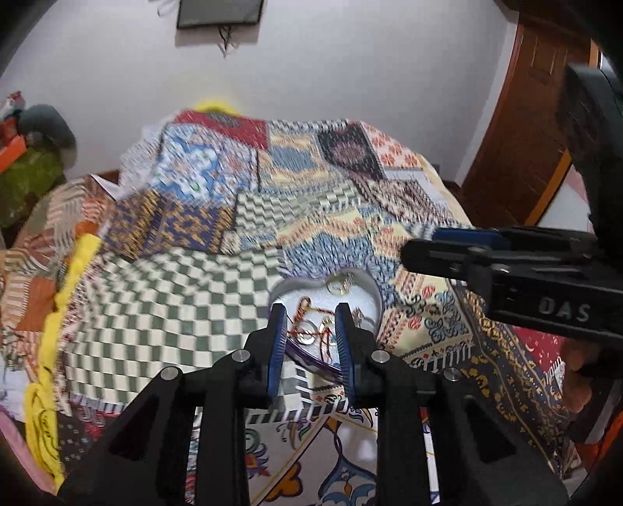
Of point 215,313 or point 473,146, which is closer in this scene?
point 215,313

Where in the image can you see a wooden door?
(526, 128)

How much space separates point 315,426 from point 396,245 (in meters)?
0.22

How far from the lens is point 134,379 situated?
5.56 inches

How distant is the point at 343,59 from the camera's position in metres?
0.98

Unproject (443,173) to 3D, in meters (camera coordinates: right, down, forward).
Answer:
(1.160, -0.689, 1.811)

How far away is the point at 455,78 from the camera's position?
1139 mm

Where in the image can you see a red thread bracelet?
(300,314)

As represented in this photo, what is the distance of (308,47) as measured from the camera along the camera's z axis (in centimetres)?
89.0

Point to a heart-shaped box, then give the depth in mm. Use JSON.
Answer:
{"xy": [366, 290], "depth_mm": 211}

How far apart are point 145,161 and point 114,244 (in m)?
0.18

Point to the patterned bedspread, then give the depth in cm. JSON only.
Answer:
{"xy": [218, 241], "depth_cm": 29.7}

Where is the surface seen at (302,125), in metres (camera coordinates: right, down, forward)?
(-0.030, -0.373, 0.641)

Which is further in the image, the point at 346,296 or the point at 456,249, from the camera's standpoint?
the point at 346,296

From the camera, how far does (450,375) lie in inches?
2.50

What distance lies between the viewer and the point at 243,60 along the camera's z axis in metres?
0.86

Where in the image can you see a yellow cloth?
(66,296)

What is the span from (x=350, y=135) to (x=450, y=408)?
0.69 m

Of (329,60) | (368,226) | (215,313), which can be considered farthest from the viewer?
(329,60)

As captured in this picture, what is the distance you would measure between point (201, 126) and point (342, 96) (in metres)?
1.04

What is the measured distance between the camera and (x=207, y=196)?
364mm

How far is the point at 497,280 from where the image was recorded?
0.07 metres
